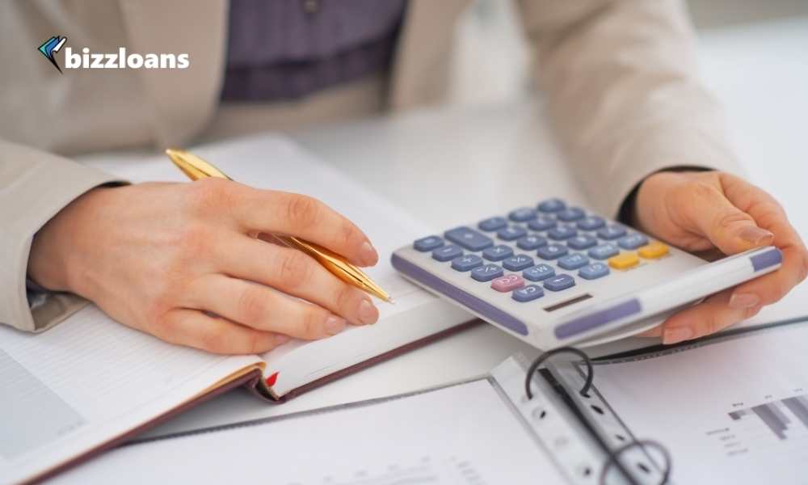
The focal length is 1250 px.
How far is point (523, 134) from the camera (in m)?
0.931
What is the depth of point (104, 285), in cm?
63.2
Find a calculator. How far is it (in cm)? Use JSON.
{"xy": [569, 272], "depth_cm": 62.5}
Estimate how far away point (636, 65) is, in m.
0.835
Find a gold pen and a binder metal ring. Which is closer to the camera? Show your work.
Gold pen: pixel (292, 242), depth: about 63.5 cm
Binder metal ring: pixel (555, 352), depth: about 57.3 cm
Comparison: 57.3 < 63.5
Closer: binder metal ring
